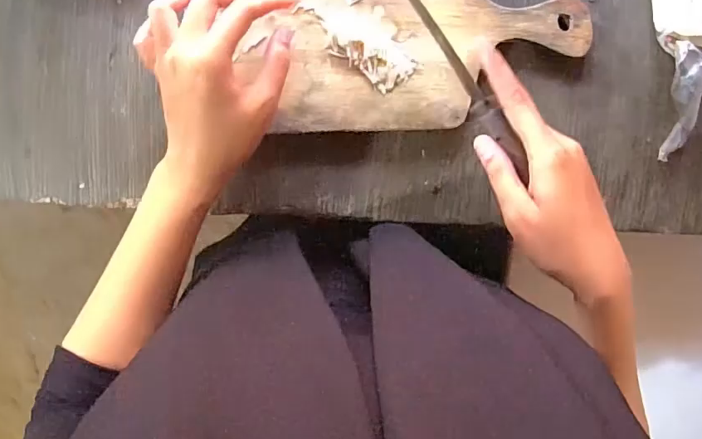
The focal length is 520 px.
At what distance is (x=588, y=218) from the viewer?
11.16 inches

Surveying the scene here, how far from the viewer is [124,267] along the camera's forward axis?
0.323m

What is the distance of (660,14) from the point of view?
14.28 inches

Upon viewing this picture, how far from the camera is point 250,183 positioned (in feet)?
1.295

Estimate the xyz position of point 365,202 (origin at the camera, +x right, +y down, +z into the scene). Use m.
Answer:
(0.011, -0.013, 0.396)

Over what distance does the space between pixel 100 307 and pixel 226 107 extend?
165 mm

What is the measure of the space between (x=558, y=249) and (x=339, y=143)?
0.603ft

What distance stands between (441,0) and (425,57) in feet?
0.145

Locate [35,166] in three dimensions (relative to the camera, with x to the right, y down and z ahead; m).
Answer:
(-0.270, -0.043, 0.380)

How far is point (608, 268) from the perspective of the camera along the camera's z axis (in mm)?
286

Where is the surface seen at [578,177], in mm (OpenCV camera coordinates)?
(137, -23, 287)

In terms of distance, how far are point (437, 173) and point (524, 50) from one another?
12.1 centimetres

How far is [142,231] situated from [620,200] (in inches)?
15.09

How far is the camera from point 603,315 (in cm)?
28.8

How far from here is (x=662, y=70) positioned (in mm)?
381

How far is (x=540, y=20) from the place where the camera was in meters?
0.357

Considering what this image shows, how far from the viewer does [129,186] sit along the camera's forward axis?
0.390 m
